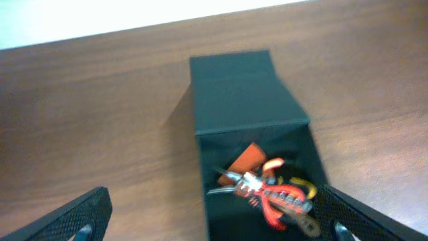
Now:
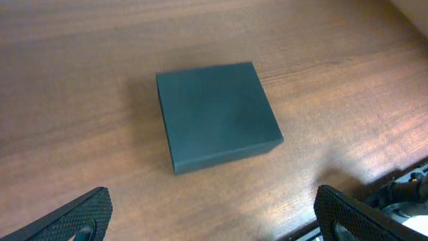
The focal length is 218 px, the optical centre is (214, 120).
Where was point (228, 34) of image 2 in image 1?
[286, 71]
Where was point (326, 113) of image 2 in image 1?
[415, 183]
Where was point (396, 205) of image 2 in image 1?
out of view
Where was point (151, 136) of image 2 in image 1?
[188, 192]
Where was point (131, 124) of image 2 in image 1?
[169, 175]
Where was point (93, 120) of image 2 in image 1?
[132, 167]
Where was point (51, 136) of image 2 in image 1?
[92, 181]
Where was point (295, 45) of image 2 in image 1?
[373, 86]
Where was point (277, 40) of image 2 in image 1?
[348, 79]
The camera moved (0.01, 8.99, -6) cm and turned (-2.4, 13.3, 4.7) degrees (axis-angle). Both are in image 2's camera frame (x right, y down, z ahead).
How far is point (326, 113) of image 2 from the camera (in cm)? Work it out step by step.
Same point in image 1: (415, 183)
Lens distortion: small
With the camera's turn undone = (415, 183) rotated by (2.4, -13.3, -4.7) degrees = (339, 152)
Shift in y = 152 - 113 = 39 px
Pixels from centre = 152 - 120 = 32 px
Depth = (focal length * move down - pixels from centre * move ahead) / shift = (218 * 8.99 - 32 * (-6)) / 39 = (1959.82 - (-192)) / 39 = 2151.82 / 39 = 55.2 cm
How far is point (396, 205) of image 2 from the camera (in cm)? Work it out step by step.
Same point in image 1: out of view, so can't triangulate
Depth: about 42.9 cm
